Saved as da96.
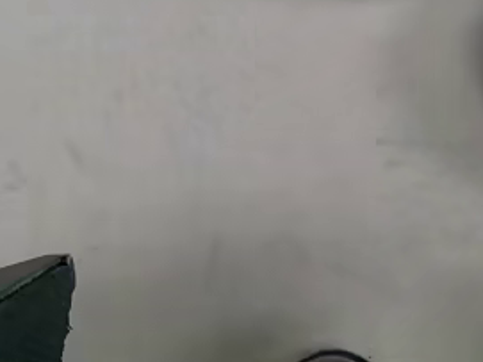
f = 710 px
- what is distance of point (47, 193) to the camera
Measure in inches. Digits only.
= 6
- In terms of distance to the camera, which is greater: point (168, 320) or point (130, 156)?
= point (130, 156)
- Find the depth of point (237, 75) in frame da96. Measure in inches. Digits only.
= 7
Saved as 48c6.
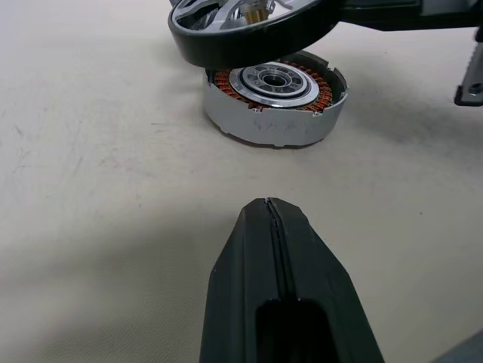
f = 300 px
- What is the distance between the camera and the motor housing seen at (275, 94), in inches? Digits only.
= 7
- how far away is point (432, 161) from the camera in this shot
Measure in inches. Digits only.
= 7
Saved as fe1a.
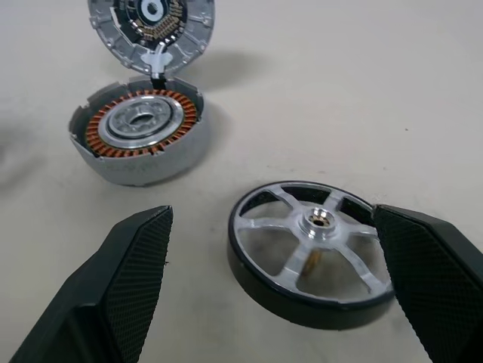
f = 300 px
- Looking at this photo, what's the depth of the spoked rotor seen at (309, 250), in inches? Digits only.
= 5
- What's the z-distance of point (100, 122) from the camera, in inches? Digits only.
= 8
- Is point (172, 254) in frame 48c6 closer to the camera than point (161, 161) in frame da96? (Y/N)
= Y.
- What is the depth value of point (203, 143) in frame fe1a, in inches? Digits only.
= 8
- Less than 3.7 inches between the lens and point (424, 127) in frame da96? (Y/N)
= N.
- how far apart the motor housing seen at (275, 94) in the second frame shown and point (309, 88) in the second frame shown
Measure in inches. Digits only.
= 1
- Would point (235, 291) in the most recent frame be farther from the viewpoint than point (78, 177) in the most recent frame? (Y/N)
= N.
